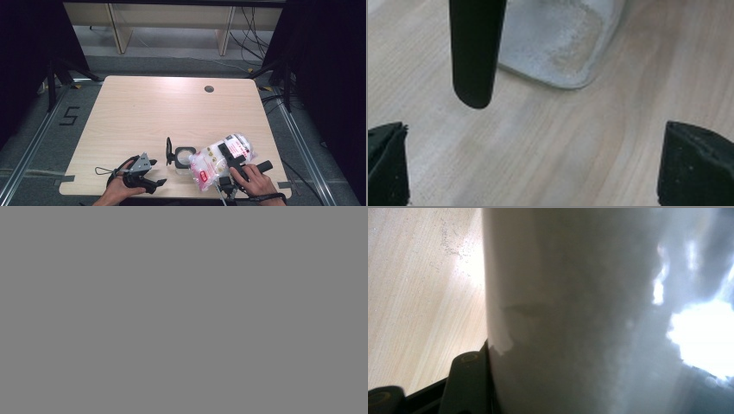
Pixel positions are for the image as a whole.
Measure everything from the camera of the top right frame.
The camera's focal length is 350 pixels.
Operator: Could you estimate how far the jar at 560,26 is from the camera in cm? Tell me briefly.
Robot: Roughly 19.2 cm.
Operator: Which is the far one, the spot at pixel 611,120 or the spot at pixel 394,200? Tell me briefly.
Robot: That's the spot at pixel 611,120.
Operator: Who's farther from the camera here, the spot at pixel 394,51 or the spot at pixel 557,190? Tell me briefly.
Robot: The spot at pixel 394,51, by depth.
Operator: Camera-to-spot at pixel 446,94 range in cm? Tell me briefly.
Robot: The spot at pixel 446,94 sits about 15.6 cm away.
Operator: please estimate depth for the spot at pixel 378,76
In cm, please. Tell me briefly.
Robot: Looks like 15.6 cm.
Operator: How far is it from the jar at 560,26 over to the spot at pixel 707,140 in cm? Tell me briefly.
Robot: Roughly 12.0 cm.
